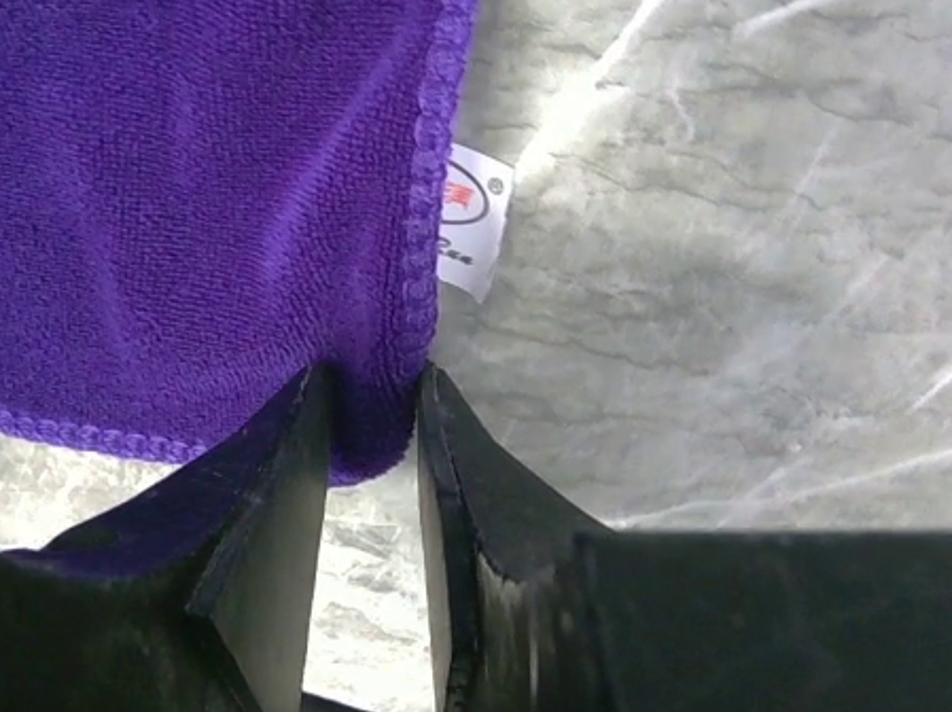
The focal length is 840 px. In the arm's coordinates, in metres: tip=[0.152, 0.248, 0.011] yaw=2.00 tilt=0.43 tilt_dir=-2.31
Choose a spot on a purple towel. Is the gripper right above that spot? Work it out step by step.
Purple towel: at (83, 66)
Going straight down, the gripper lands at: (370, 389)
Offset right in the picture ≈ -0.044 m
Offset up in the picture ≈ 0.055 m
Picture right, in the arm's axes = (cos(yaw), sin(yaw)) = (cos(2.00), sin(2.00)) = (-0.416, 0.909)
Picture up, in the arm's axes = (-sin(yaw), cos(yaw)) = (-0.909, -0.416)
Move = offset right * picture right + offset up * picture up = -0.044 * (-0.416, 0.909) + 0.055 * (-0.909, -0.416) = (-0.032, -0.063) m
New position = tip + move = (0.152, 0.248) + (-0.032, -0.063) = (0.120, 0.185) m
Distance to move = sqrt((-0.032)^2 + (-0.063)^2) = 0.071 m
Lined up (within 0.02 m)? 0.071 >= 0.02, so no
